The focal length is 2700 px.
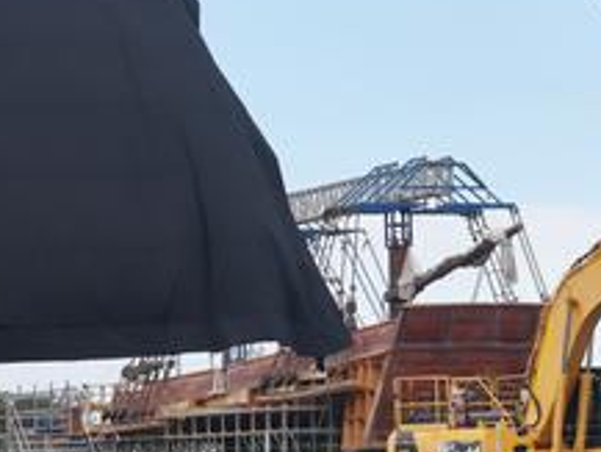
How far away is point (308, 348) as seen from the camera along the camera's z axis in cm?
4338

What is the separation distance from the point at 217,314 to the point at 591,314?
717cm

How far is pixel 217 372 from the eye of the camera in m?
61.5

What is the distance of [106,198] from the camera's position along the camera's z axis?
41608 millimetres

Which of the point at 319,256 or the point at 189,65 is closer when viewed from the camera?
the point at 189,65

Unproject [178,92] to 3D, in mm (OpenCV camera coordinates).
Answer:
(-1953, -2131, 43260)

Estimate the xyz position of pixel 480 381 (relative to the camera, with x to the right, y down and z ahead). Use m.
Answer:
(2.86, 2.46, 43.18)

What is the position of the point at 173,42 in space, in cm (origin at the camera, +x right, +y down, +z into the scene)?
(-207, -297, 4389)

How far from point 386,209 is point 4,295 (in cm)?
2551

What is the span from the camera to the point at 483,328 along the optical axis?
161 ft

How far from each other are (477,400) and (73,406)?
90.5ft

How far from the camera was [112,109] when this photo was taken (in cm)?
4235

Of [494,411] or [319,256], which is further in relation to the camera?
[319,256]

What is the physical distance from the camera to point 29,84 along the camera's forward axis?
137 ft

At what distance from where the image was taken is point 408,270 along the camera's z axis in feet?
213

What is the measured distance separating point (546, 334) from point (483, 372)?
11033 mm

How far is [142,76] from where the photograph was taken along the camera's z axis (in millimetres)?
42920

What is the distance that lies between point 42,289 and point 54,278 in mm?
251

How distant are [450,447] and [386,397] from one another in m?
9.63

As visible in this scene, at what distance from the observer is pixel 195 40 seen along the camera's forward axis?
44.5 m
